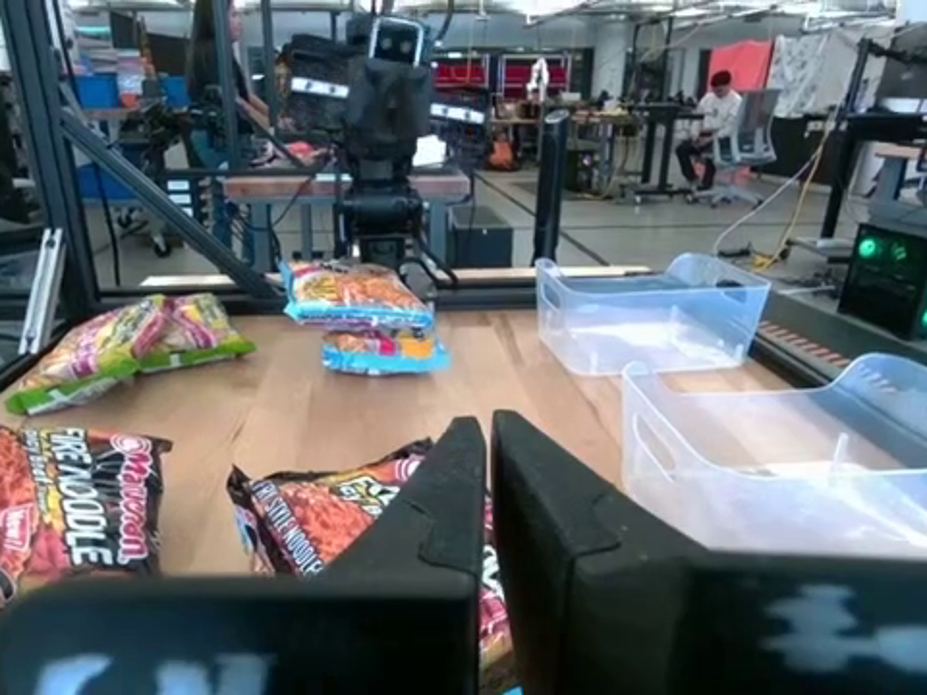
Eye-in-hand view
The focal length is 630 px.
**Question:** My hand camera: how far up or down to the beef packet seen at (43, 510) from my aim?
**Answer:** 125 mm down

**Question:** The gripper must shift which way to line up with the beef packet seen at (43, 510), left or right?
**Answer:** Left

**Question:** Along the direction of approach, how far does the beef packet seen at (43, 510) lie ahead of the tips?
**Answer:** ~160 mm

